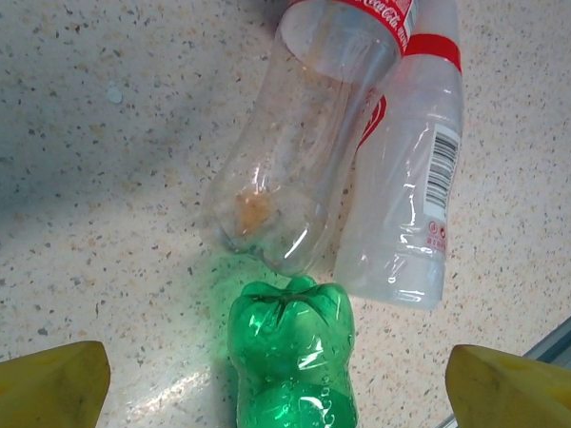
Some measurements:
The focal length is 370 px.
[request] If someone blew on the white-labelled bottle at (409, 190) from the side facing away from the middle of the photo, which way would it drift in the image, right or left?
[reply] Left
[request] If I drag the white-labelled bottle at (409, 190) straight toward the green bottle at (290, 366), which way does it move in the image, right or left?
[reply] Left
